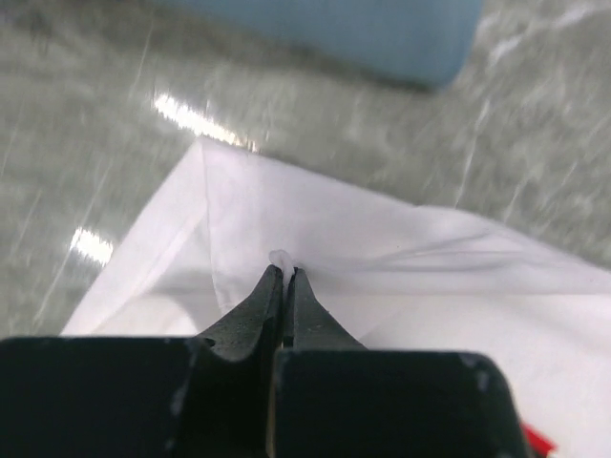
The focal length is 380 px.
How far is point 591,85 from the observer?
204 mm

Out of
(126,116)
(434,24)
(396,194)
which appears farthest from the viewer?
(396,194)

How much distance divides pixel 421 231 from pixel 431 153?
4.2 centimetres

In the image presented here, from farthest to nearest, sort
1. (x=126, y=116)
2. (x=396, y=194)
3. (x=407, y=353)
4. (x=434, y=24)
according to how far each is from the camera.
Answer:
(x=396, y=194) > (x=126, y=116) > (x=434, y=24) > (x=407, y=353)

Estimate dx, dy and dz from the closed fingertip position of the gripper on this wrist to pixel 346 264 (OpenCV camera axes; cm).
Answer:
(2.8, 0.0, 4.9)

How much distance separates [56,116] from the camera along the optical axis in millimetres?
171

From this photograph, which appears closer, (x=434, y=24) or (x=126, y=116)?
(x=434, y=24)

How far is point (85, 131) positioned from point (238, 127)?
0.233 ft

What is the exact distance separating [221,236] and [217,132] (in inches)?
2.01

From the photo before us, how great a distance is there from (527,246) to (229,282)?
167 millimetres

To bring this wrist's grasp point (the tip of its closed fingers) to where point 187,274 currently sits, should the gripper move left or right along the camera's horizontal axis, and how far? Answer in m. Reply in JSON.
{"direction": "left", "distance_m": 0.053}

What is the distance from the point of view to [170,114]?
17.7 cm

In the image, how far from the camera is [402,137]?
0.636 ft

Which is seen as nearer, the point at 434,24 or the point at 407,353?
the point at 407,353

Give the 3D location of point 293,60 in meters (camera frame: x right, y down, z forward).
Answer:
(-0.005, -0.083, 0.181)

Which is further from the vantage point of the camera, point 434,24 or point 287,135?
point 287,135

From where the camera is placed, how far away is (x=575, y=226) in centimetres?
21.5

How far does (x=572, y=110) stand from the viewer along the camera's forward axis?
0.204m

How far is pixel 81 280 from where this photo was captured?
183 mm

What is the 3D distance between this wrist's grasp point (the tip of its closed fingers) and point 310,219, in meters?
0.050

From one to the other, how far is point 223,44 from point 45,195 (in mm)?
111

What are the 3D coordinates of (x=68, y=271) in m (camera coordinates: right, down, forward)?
(-0.115, 0.020, 0.181)

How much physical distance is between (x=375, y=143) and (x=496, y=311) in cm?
11.9

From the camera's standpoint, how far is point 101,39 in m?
0.169

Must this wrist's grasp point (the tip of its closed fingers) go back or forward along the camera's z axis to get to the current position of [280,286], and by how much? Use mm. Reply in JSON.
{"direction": "back", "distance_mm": 28}

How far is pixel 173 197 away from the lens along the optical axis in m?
0.183

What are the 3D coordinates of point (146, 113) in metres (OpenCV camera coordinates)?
(-0.075, -0.056, 0.176)
